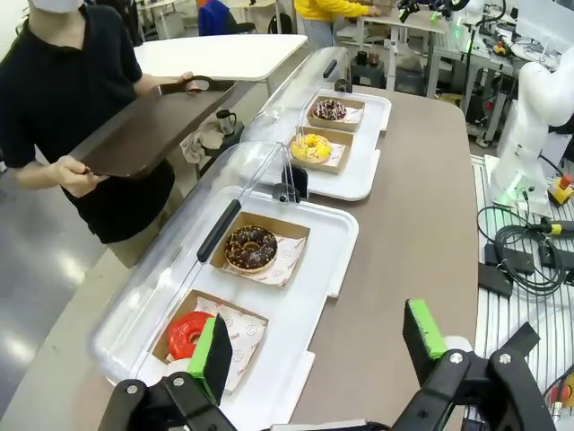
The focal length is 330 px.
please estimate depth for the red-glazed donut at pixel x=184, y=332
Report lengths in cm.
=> Approximately 45.0 cm.
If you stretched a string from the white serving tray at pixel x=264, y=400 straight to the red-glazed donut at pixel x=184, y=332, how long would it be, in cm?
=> 15.2 cm or so.
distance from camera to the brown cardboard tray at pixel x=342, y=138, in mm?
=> Maybe 799 mm.
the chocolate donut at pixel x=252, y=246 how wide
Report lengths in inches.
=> 3.5 in wide.
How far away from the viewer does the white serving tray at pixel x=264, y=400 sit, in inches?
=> 16.0 in from the camera.
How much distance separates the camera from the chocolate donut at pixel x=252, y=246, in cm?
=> The camera is 56.6 cm from the chocolate donut at pixel x=252, y=246.
